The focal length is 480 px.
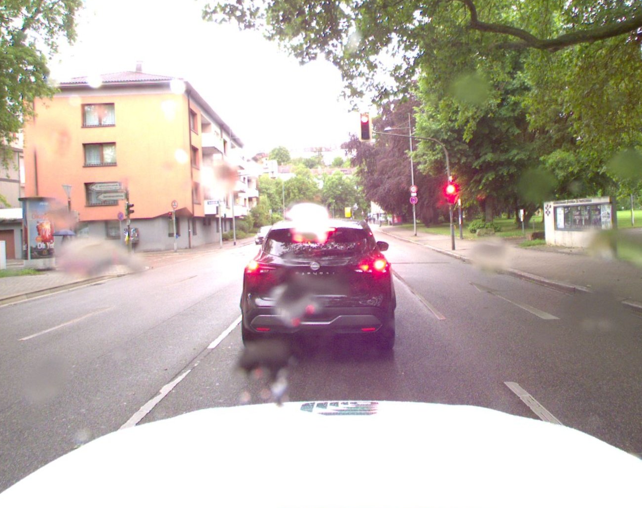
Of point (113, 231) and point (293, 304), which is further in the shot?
point (113, 231)

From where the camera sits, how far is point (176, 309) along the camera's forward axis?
9.08m

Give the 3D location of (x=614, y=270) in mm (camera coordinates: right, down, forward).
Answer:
(7050, 385, 11344)

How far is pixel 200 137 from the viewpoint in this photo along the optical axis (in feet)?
128

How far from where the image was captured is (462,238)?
3040 cm

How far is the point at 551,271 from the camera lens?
40.3ft

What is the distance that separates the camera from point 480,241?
2719 centimetres

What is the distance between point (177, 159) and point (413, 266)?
23194mm

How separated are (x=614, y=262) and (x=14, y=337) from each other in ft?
45.4

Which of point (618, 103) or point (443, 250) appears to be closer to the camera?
point (618, 103)

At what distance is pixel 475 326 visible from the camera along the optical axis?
693 centimetres

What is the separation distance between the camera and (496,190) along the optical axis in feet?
108

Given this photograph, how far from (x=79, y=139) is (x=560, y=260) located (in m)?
32.0

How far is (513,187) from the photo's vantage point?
107 ft

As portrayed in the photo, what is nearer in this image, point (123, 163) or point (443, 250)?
point (443, 250)

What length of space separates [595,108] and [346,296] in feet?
41.8

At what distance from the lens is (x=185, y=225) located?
35.6m

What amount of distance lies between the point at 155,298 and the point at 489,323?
24.3ft

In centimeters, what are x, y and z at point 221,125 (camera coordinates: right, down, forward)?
(-1008, -1295, 4813)

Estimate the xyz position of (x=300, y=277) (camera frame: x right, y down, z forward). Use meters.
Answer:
(-0.23, 0.25, 5.28)

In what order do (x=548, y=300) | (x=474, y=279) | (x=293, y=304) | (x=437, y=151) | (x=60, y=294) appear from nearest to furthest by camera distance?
(x=293, y=304), (x=548, y=300), (x=474, y=279), (x=60, y=294), (x=437, y=151)

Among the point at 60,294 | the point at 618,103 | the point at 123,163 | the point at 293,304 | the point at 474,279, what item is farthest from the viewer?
the point at 123,163

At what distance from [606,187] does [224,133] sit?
118 feet
